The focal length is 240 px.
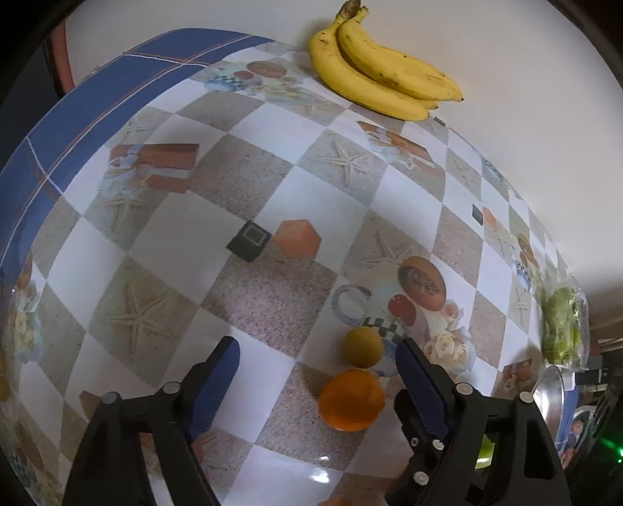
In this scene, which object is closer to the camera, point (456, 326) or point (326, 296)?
point (326, 296)

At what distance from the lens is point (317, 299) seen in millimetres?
152

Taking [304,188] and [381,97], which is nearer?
[304,188]

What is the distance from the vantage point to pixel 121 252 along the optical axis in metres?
0.123

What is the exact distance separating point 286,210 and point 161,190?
96 mm

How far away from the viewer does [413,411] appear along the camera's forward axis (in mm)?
111

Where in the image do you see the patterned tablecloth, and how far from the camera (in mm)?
(273, 187), 164 mm

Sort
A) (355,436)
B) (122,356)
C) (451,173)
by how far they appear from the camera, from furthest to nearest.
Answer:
(451,173) → (355,436) → (122,356)

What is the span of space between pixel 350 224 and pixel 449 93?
238 millimetres

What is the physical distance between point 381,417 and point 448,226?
0.181 m

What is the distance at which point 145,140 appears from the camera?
0.146m

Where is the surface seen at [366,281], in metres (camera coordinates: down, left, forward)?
(0.006, -0.035, 0.164)

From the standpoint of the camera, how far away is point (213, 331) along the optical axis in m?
0.130

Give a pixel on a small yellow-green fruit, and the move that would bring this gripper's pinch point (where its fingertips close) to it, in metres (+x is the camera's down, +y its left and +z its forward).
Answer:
(363, 346), offset (0.007, -0.028, 0.000)

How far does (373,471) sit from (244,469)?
9.2 centimetres

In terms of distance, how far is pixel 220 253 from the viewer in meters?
0.142

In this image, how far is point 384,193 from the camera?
7.51 inches

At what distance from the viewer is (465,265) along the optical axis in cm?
19.8

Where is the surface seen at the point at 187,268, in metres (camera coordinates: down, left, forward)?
(-0.003, 0.080, 0.134)
